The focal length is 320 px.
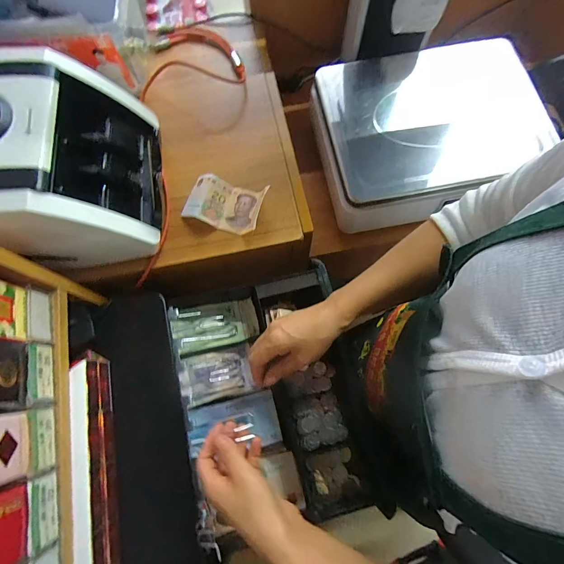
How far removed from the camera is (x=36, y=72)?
362 millimetres

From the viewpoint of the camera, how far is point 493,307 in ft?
0.636

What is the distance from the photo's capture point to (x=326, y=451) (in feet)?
1.360

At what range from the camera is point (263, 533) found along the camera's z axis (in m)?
0.264

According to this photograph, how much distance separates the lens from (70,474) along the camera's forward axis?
32.0cm

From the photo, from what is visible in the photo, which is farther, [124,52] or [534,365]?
[124,52]

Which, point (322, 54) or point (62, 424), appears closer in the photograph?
point (62, 424)

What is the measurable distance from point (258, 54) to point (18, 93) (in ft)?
1.243

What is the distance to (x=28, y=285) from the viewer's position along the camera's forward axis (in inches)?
13.18

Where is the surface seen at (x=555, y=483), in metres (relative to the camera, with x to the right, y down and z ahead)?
(0.126, 0.093, 0.149)

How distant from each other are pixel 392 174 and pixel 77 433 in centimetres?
51.7

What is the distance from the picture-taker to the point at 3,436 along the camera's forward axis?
0.873 ft

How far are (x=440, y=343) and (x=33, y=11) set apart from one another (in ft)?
2.431

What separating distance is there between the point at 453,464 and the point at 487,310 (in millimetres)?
103

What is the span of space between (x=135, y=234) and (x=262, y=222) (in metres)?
0.169

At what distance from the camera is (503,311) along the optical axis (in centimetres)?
18.9

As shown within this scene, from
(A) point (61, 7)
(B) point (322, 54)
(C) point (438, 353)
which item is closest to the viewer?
(C) point (438, 353)

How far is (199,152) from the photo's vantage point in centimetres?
50.6

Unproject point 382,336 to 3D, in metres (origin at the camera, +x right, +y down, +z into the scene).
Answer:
(0.152, 0.083, 0.487)

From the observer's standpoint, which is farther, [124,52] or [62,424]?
[124,52]

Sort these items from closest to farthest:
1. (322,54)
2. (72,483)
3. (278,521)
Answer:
(278,521)
(72,483)
(322,54)

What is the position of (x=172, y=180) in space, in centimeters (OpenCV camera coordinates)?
(-16.6, -15.3, 48.5)

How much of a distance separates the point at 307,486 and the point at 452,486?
0.805 feet
